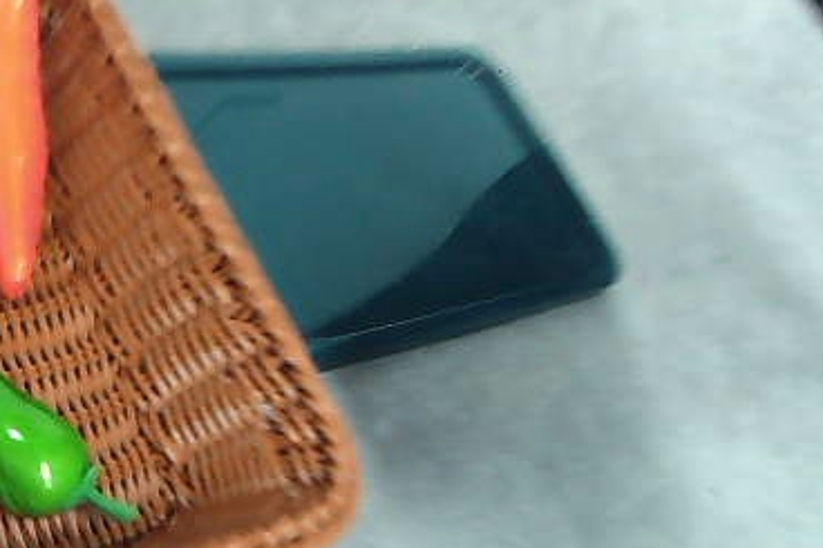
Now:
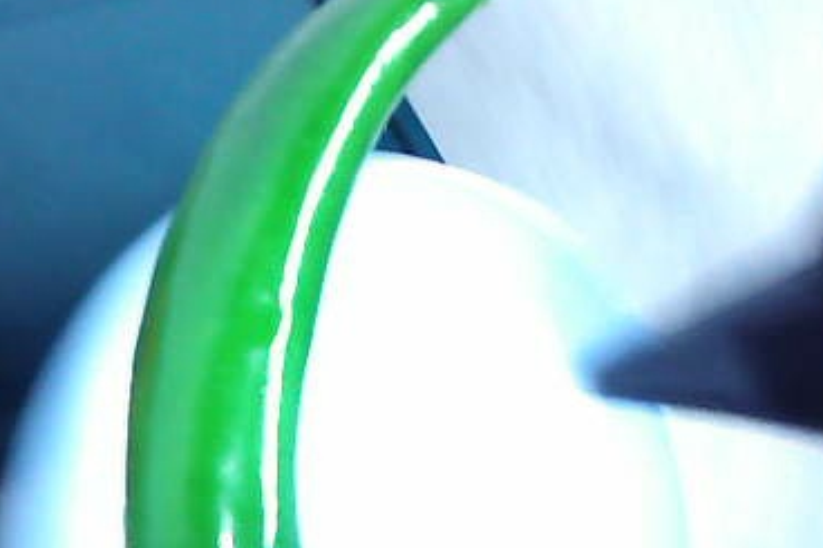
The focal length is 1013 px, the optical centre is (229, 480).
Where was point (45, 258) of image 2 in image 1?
[345, 244]
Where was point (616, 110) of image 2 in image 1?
[736, 248]
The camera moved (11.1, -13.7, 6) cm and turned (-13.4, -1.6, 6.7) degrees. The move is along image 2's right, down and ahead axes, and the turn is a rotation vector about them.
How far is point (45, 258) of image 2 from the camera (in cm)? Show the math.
Match in image 1: (345, 244)
Lens distortion: small
Corrected for the turn = (345, 244) rotated by (13.4, 1.6, -6.7) degrees = (340, -42)
Shift in y = -42 − 258 = -300 px
Pixels from centre = -42 − 480 = -522 px
Depth = (focal length × move down − pixels from centre × move ahead) / shift = (1013 × (-13.7) − (-522) × 6) / (-300) = (-13878.1 − (-3132)) / (-300) = -10746.1 / (-300) = 35.8 cm
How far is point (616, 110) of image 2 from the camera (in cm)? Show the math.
Match in image 1: (736, 248)
Lens distortion: small
Corrected for the turn = (736, 248) rotated by (13.4, 1.6, -6.7) degrees = (774, -95)
Shift in y = -95 − 110 = -205 px
Pixels from centre = -95 − 480 = -575 px
Depth = (focal length × move down − pixels from centre × move ahead) / shift = (1013 × (-13.7) − (-575) × 6) / (-205) = (-13878.1 − (-3450)) / (-205) = -10428.1 / (-205) = 50.9 cm
